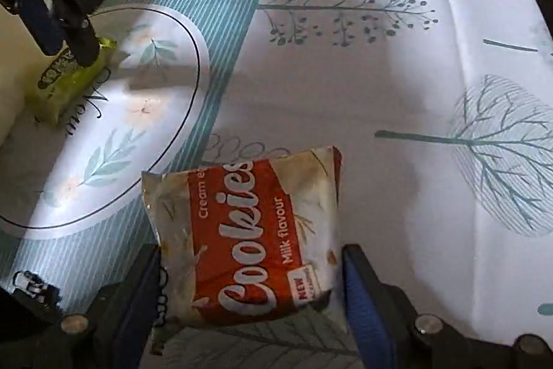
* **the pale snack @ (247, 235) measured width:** 54 mm
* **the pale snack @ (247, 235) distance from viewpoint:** 108 mm
